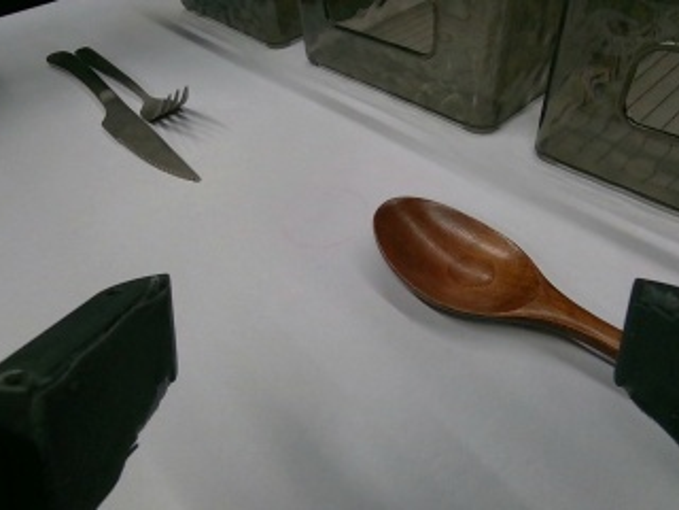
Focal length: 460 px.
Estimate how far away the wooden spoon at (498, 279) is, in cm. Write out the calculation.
Real span ~ 2.9 cm
Endpoints: (481, 318), (514, 244)
Apparent span = sqrt((514 - 481)**2 + (318 - 244)**2) = 81 px
Depth = focal length * real span / apparent span = 460 * 2.9 / 81 = 16.5 cm
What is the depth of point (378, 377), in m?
0.15
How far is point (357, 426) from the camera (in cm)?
13.9
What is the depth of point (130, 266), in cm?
19.8
